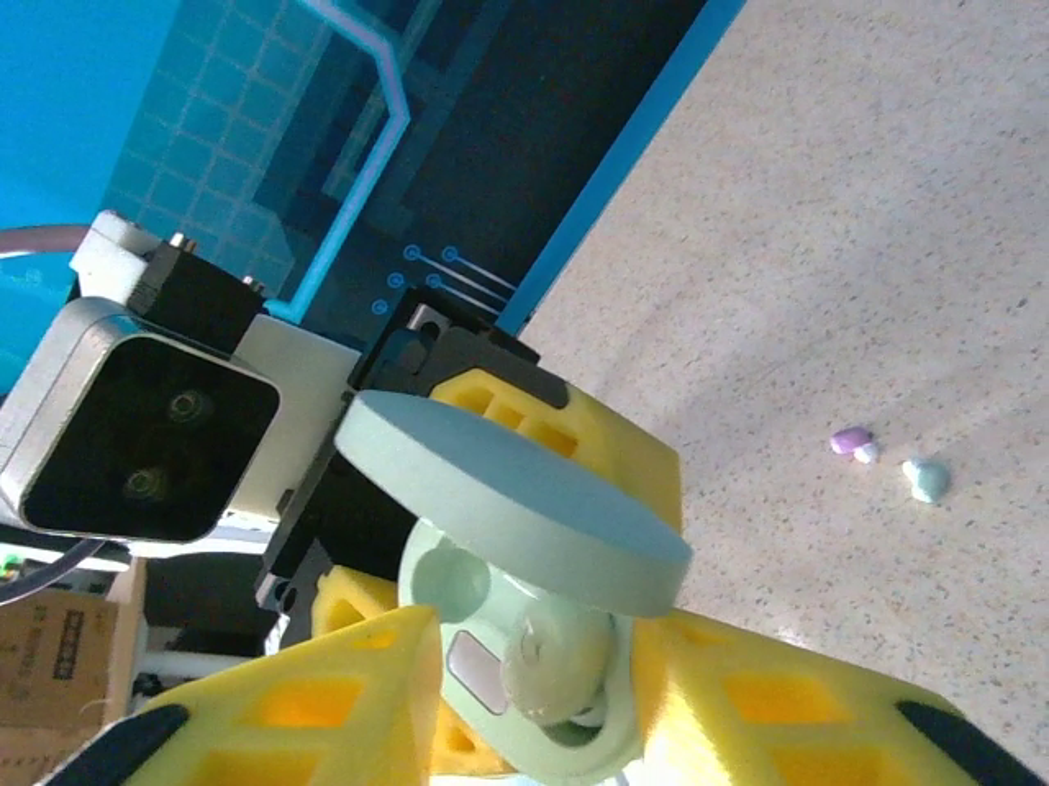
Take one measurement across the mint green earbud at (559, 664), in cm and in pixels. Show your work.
Real span ≈ 1.7 cm
Edge pixels: (505, 647), (603, 679)
Span in the image = √((603 - 505)² + (679 - 647)²) = 103 px
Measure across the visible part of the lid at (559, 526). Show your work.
Real span ≈ 5.2 cm
Edge pixels: (344, 419), (680, 587)
Span in the image = √((680 - 344)² + (587 - 419)²) = 376 px
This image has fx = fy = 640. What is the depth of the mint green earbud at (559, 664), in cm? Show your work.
Depth = focal length × real span / span in the image = 640 × 1.7 / 103 = 10.6 cm
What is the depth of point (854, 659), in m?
0.356
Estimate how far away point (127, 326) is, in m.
0.117
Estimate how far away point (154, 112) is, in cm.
55.3
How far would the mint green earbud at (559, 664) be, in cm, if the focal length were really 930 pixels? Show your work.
Depth = focal length × real span / span in the image = 930 × 1.7 / 103 = 15.3 cm
